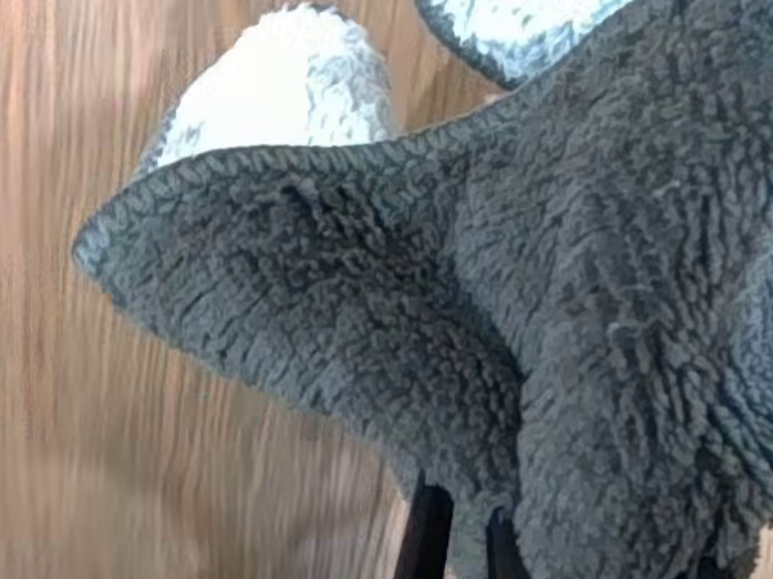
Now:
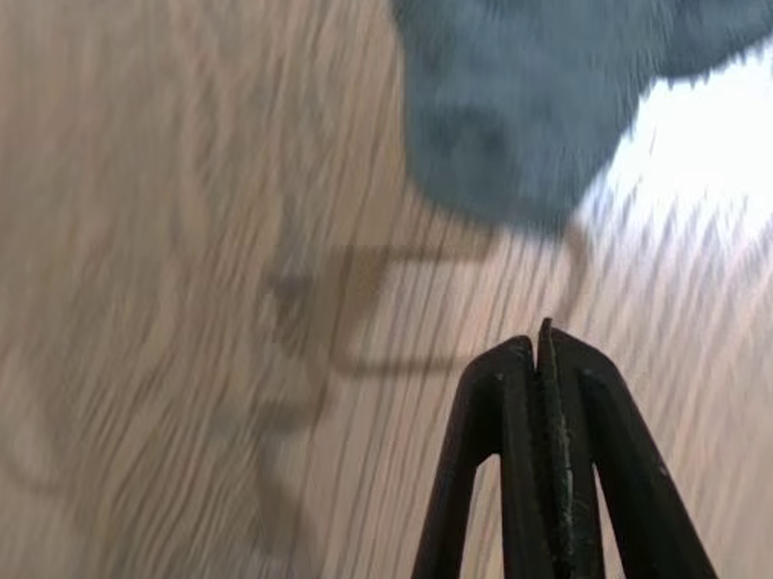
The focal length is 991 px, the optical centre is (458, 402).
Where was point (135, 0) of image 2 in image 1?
out of view
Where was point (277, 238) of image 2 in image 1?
hidden
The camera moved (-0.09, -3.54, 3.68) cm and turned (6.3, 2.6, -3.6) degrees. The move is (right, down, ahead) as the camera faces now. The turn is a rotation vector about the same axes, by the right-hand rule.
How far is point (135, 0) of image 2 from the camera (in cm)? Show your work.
Same point in image 1: out of view, so can't triangulate
Estimated depth ≈ 34.7 cm
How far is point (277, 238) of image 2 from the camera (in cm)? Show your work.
Same point in image 1: hidden, so can't triangulate
Estimated depth ≈ 37.5 cm
